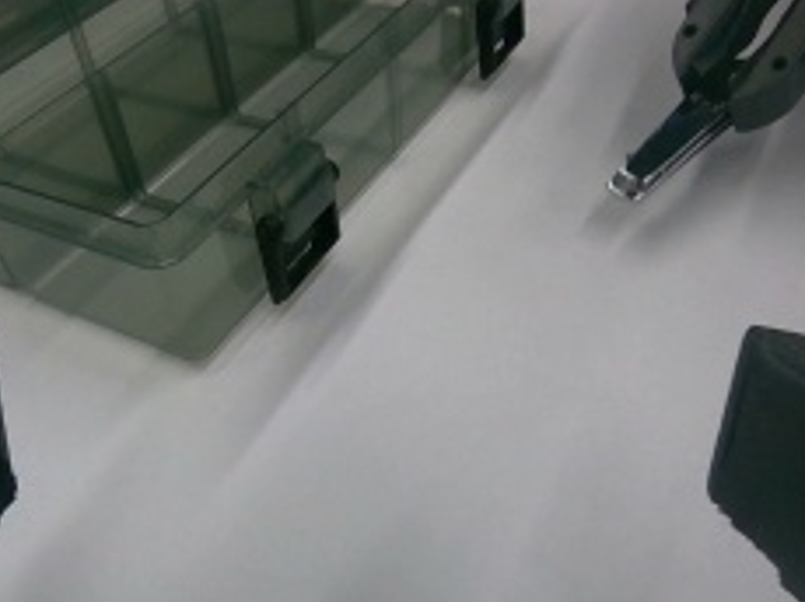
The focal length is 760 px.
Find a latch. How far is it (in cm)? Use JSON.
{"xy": [295, 211], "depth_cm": 17.0}
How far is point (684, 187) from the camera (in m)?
0.202
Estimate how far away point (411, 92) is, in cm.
22.1
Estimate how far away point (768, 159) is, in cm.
20.5
